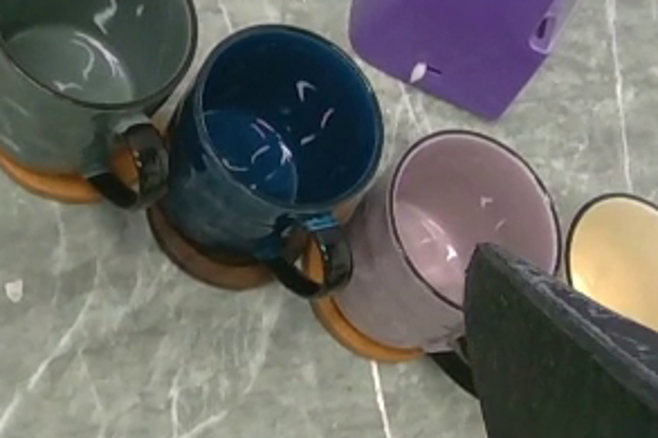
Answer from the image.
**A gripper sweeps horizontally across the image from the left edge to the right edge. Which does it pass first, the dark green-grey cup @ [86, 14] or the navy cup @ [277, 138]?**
the dark green-grey cup

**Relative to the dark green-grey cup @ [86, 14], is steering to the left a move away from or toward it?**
toward

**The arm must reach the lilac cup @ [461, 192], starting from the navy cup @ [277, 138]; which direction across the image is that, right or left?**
right

